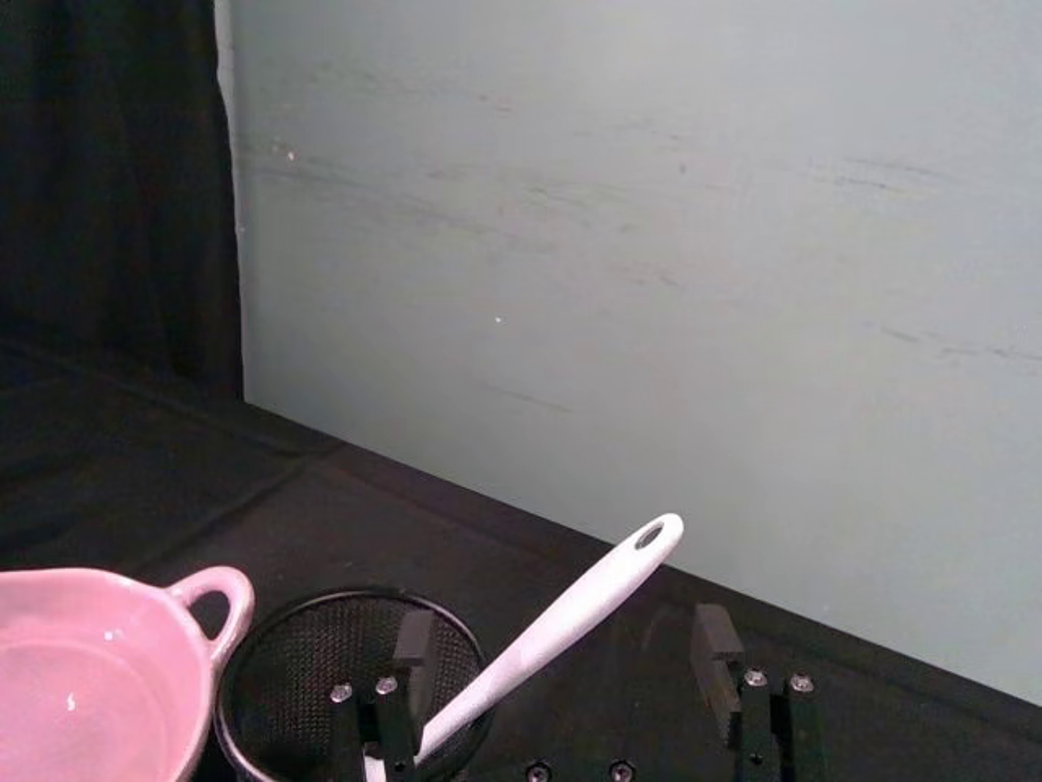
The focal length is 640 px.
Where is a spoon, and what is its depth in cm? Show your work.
Location: (562, 621)
Opposite edges: (533, 624), (560, 654)
Span in pixels = sqrt((560 - 533)^2 + (654 - 624)^2) = 40 px
Physical span: about 1.3 cm
Distance = focal length * physical span / span in pixels = 640 * 1.3 / 40 = 20.8 cm
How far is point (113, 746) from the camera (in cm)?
26.0
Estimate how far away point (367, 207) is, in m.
0.819
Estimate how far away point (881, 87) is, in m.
0.569
